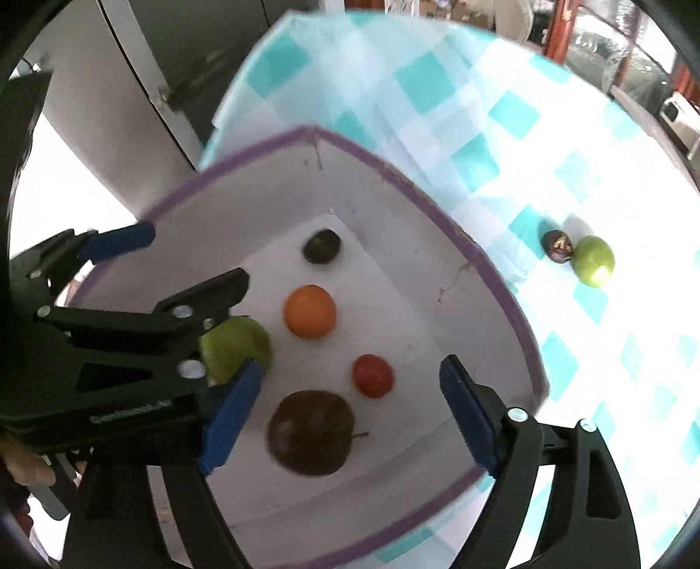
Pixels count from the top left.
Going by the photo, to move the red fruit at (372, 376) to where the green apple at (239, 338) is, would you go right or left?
Left.
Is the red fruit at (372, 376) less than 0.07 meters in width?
Yes.
